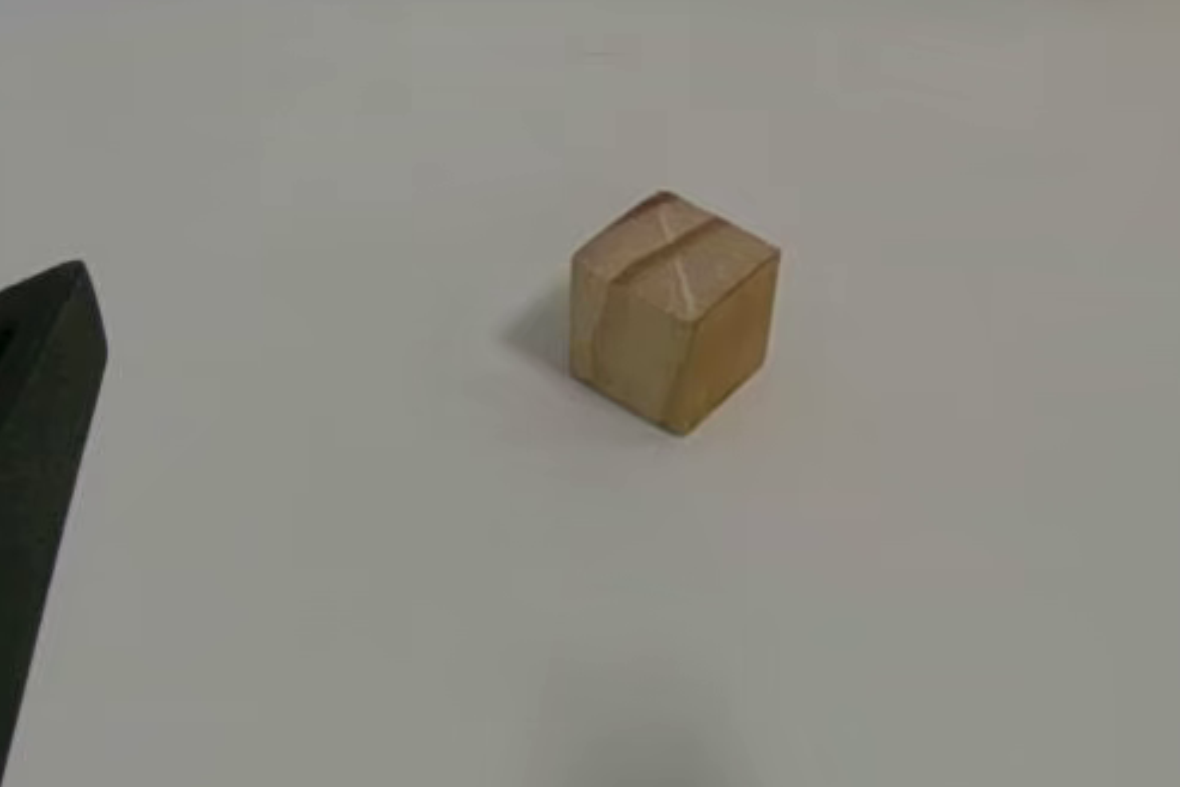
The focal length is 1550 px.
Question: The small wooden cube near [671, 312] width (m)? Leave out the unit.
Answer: 0.038

